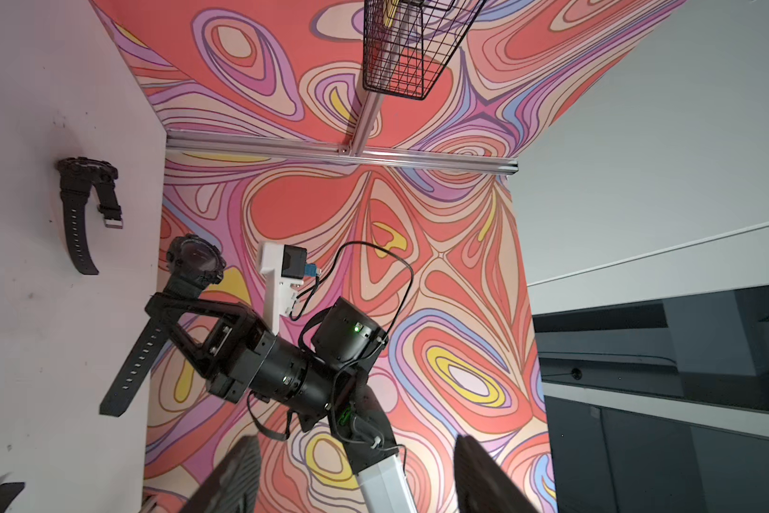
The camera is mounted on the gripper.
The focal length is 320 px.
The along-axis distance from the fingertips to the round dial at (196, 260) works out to 21.0 centimeters.
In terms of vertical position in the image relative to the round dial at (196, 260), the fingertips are further down.
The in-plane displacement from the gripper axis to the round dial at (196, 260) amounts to 14.9 centimeters left and 3.6 centimeters down.
